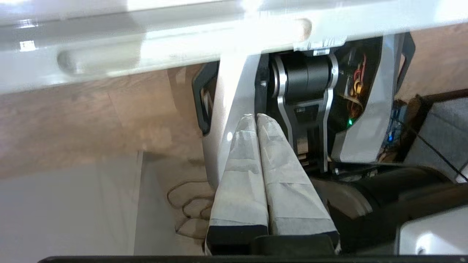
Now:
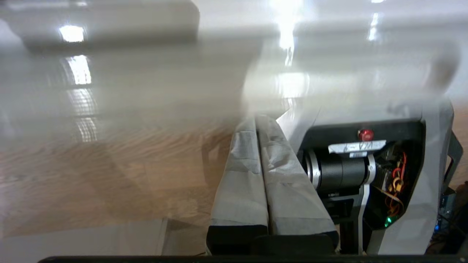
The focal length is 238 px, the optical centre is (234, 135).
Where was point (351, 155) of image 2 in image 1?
[314, 53]
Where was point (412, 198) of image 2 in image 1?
[369, 100]
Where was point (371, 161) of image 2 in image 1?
[334, 64]
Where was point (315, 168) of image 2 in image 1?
[282, 74]
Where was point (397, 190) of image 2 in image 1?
[358, 92]
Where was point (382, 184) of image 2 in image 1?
[345, 90]
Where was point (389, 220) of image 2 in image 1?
[350, 122]
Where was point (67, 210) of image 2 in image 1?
[33, 151]
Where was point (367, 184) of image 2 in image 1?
[330, 88]
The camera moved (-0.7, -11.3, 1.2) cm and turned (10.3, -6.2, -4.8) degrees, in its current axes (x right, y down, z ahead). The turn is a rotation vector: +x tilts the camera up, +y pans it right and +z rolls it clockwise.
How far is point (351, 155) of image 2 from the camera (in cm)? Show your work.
Match in image 1: (314, 53)
Lens distortion: small
Without the rotation = (314, 53) rotated by (-10.3, 6.2, 4.8) degrees = (345, 104)
Shift in y = 104 - 155 = -51 px
Pixels from centre = 104 - 135 = -31 px
Depth = (focal length * move down - pixels from centre * move ahead) / shift = (238 * (-11.3) - (-31) * 1.2) / (-51) = (-2689.4 - (-37.2)) / (-51) = -2652.2 / (-51) = 52.0 cm
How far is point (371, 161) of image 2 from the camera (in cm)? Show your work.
Match in image 1: (334, 64)
Lens distortion: small
Without the rotation = (334, 64) rotated by (-10.3, 6.2, 4.8) degrees = (366, 116)
Shift in y = 116 - 161 = -45 px
Pixels from centre = 116 - 135 = -19 px
Depth = (focal length * move down - pixels from centre * move ahead) / shift = (238 * (-11.3) - (-19) * 1.2) / (-45) = (-2689.4 - (-22.8)) / (-45) = -2666.6 / (-45) = 59.3 cm
